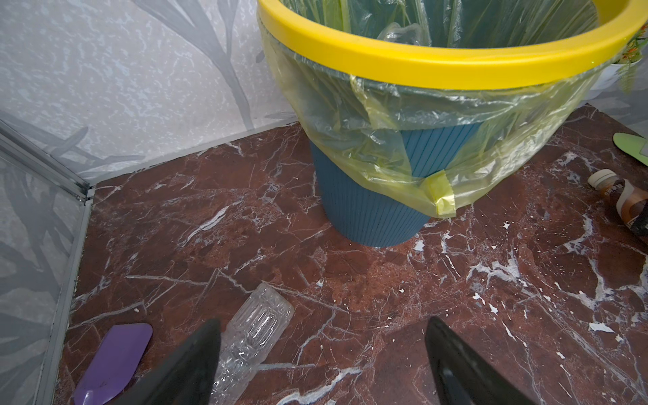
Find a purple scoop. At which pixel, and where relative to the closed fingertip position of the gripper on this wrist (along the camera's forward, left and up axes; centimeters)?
(112,365), offset (19.4, 27.0, -14.6)

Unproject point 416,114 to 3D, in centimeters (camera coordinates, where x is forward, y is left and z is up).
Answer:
(12.7, -5.3, 4.5)

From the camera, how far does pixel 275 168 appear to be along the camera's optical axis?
474mm

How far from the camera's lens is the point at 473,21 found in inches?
10.44

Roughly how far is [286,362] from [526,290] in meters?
0.357

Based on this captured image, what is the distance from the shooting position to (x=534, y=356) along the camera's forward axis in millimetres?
291

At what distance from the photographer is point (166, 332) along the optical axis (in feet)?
1.060

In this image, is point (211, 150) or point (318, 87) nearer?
point (318, 87)

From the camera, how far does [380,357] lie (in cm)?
29.7

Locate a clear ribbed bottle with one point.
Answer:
(255, 326)

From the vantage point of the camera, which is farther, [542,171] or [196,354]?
[542,171]

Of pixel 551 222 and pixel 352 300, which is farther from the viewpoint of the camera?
pixel 551 222

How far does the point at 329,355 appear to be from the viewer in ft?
0.988

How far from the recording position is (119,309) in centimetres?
34.2

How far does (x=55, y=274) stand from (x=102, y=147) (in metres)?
0.237

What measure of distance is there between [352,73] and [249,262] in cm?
32.4

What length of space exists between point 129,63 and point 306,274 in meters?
0.449

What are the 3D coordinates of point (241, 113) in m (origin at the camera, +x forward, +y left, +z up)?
(0.529, 0.190, 0.192)

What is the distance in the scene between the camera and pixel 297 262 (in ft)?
1.209
